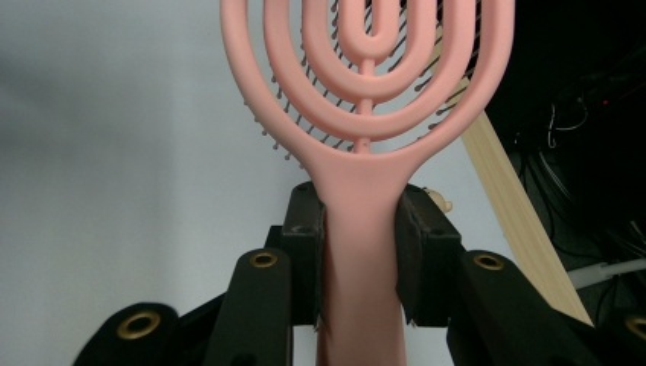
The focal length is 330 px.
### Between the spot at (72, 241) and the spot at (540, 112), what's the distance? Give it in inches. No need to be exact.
about 64 in

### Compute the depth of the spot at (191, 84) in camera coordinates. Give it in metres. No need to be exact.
about 0.32 m

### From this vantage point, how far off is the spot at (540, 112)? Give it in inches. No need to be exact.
about 54 in

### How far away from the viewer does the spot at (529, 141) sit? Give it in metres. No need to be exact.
about 1.48 m

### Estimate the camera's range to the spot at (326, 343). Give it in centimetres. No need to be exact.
about 8 cm

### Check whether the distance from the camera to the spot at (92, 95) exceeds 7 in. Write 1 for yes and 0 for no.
1

